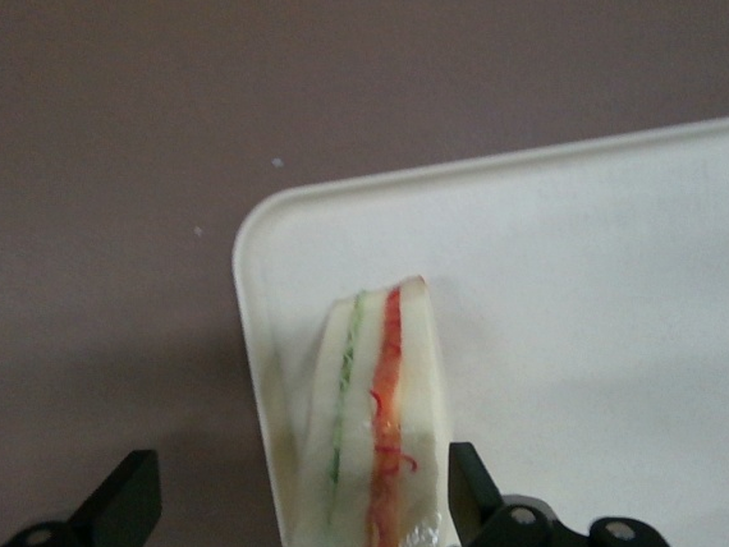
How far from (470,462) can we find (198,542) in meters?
0.174

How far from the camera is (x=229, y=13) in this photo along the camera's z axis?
247 millimetres

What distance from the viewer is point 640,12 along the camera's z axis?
245 millimetres

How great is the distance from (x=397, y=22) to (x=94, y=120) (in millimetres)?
156

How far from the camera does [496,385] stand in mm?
238

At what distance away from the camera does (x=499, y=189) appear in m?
0.242

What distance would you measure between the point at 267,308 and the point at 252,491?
0.090m

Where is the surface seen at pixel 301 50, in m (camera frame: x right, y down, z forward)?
(-0.031, -0.110, 0.246)

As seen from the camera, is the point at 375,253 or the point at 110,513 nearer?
the point at 110,513

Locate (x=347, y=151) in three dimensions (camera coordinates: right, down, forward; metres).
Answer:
(-0.008, -0.060, 0.244)

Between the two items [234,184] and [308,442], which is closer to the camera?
[308,442]

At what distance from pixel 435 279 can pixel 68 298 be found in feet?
0.587

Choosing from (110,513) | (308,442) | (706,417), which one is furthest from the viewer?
(706,417)

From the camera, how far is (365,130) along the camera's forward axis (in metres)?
0.245

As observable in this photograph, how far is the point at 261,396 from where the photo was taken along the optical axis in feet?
0.775

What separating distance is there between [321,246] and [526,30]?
148 millimetres

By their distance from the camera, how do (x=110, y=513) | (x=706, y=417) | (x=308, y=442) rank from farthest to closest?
1. (x=706, y=417)
2. (x=308, y=442)
3. (x=110, y=513)

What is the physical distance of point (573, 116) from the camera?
0.244 metres

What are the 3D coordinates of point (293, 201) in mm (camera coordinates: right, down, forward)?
(-34, -35, 241)

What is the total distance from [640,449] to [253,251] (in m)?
0.212

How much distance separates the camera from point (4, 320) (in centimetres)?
24.4

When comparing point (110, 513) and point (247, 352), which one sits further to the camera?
point (247, 352)

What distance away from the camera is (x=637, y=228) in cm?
24.1
